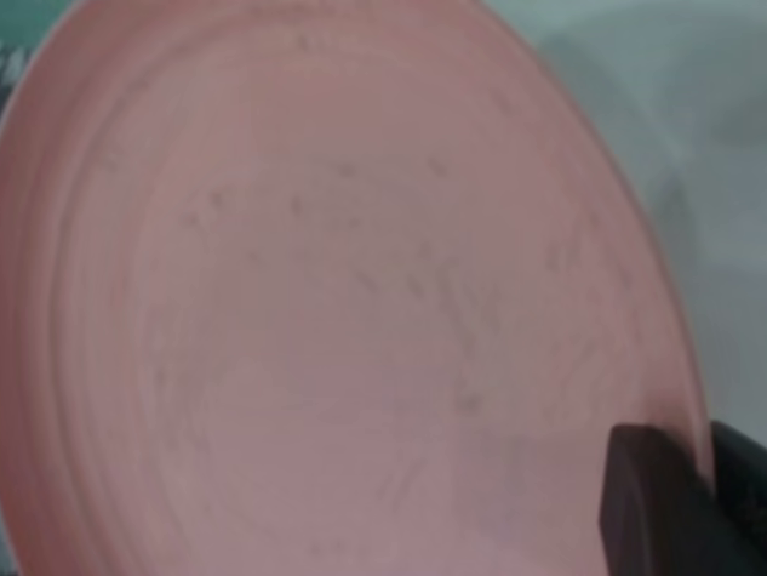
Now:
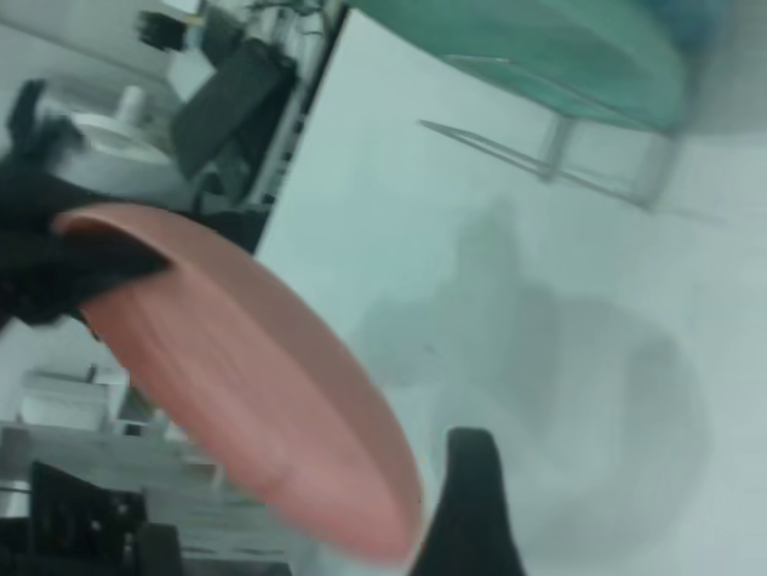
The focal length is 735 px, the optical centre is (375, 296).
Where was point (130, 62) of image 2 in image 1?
out of view
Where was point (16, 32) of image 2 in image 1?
out of view
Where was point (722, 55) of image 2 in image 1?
out of view
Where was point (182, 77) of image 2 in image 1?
out of view
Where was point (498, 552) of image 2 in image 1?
on the gripper
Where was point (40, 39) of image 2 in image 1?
out of view
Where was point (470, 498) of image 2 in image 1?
on the gripper
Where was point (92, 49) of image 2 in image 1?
out of view
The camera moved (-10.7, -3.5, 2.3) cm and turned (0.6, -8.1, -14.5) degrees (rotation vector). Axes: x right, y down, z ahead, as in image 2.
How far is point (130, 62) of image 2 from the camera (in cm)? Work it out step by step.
Same point in image 1: out of view, so can't triangulate
Depth ≈ 247.3 cm
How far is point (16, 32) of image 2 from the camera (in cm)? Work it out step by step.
Same point in image 1: out of view, so can't triangulate
Depth ≈ 235.1 cm
